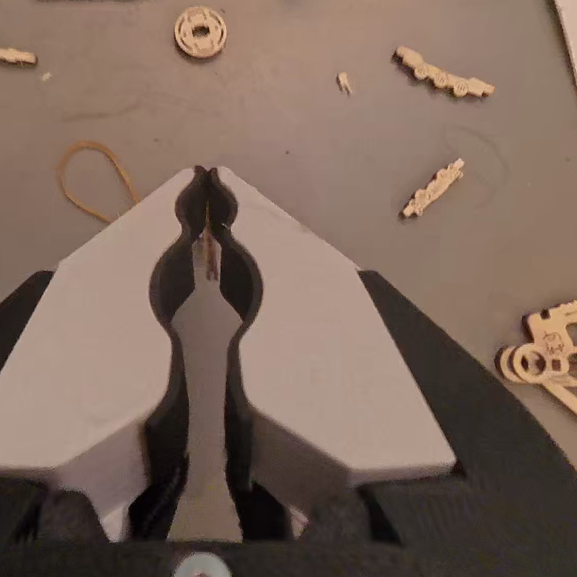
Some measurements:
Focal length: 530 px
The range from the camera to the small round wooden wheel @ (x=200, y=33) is 20.1 cm.
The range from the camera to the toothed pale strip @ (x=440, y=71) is 21.5 cm.
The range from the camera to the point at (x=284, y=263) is 9.8 cm.
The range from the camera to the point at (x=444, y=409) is 7.8 cm.
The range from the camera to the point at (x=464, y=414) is 7.7 cm.
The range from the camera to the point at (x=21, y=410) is 6.8 cm.
